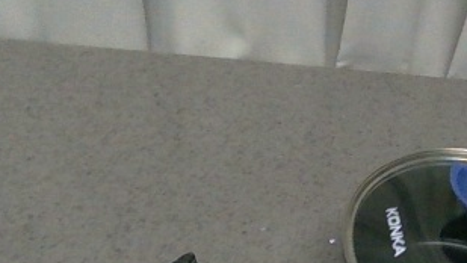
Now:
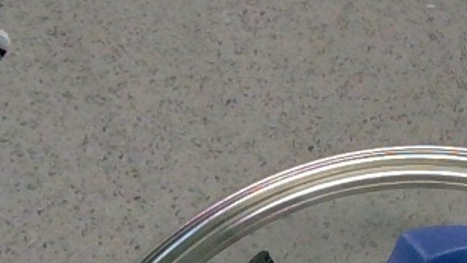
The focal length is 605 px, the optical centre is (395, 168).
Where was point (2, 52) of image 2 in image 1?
out of view
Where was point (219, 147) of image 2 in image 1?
[31, 183]
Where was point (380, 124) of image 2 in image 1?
[131, 155]
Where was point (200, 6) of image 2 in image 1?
out of view
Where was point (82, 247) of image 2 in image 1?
out of view
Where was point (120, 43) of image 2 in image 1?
out of view
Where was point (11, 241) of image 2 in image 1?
out of view
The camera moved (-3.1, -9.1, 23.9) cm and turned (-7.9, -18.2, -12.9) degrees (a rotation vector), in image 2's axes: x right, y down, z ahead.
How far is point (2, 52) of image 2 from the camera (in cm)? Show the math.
Match in image 1: out of view, so can't triangulate
Estimated depth ≈ 33.2 cm
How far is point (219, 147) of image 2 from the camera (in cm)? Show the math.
Match in image 1: (31, 183)
Lens distortion: small
Without the rotation = (31, 183) rotated by (7.9, 18.2, 12.9) degrees = (267, 50)
Parallax in y = 50 - 147 = -97 px
Pixels from centre = 50 - 168 = -118 px
Depth = (focal length × move down - pixels from centre × move ahead) / parallax = (605 × (-9.1) - (-118) × 23.9) / (-97) = (-5505.5 - (-2820.2)) / (-97) = -2685.3 / (-97) = 27.7 cm
